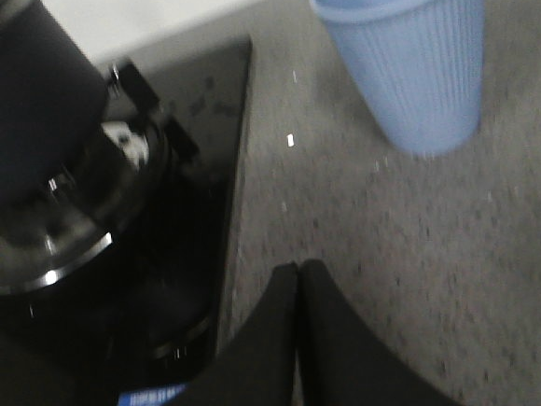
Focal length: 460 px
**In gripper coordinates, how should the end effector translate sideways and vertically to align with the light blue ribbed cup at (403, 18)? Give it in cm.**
4.4 cm right, 6.4 cm up

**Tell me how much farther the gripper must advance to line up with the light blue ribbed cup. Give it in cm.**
About 10.5 cm

